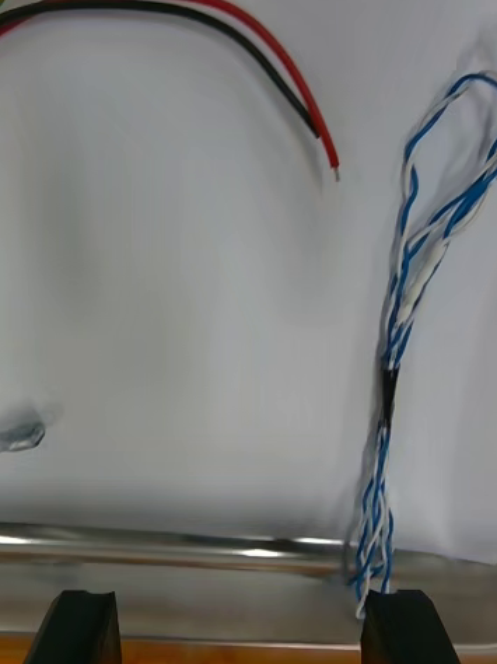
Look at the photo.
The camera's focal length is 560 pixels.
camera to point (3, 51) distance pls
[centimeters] Approximately 11.1 cm
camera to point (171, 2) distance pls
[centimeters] Approximately 10.8 cm
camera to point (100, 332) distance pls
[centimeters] Approximately 14.1 cm
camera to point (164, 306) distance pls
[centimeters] Approximately 13.7 cm
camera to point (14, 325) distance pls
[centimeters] Approximately 13.9 cm
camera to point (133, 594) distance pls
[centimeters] Approximately 16.1 cm
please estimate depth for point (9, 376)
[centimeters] Approximately 14.6 cm
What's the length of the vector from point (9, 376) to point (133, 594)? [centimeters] Approximately 7.4 cm
